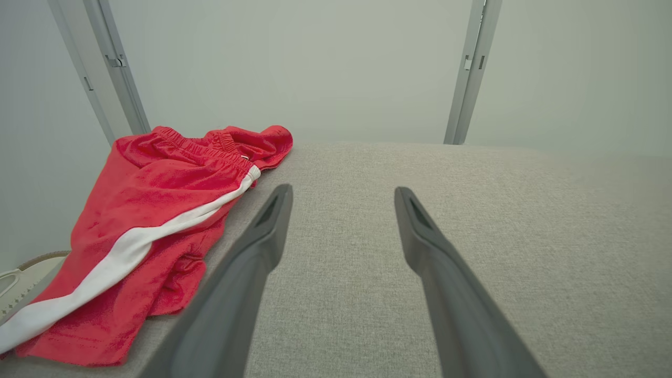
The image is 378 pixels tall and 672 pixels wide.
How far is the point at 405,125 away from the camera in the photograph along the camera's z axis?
710 millimetres

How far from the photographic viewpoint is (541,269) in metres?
0.222

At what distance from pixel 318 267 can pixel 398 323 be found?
7.8 centimetres

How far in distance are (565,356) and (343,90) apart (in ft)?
1.982

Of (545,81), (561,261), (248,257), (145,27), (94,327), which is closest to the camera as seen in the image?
(248,257)

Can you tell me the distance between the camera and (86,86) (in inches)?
21.81

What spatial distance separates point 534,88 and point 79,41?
108.5 cm

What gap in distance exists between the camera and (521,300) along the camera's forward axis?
0.656ft

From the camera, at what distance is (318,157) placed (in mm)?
402

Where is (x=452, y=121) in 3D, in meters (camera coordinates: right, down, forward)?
(0.331, -0.173, 0.715)

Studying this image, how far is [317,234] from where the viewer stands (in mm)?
260

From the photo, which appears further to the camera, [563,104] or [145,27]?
[563,104]

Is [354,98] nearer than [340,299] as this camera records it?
No

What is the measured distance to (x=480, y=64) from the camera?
0.632 m

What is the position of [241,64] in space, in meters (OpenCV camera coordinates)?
(-0.215, -0.271, 0.580)

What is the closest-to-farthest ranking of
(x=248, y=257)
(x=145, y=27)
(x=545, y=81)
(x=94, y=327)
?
(x=248, y=257) < (x=94, y=327) < (x=145, y=27) < (x=545, y=81)

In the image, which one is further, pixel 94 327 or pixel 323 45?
pixel 323 45

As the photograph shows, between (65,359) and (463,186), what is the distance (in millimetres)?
401

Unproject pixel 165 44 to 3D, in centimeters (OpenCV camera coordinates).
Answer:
(-36.9, -29.9, 53.9)

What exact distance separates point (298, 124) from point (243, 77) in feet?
0.561

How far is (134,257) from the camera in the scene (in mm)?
189

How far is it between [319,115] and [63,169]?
0.587 meters

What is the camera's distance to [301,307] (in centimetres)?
19.8
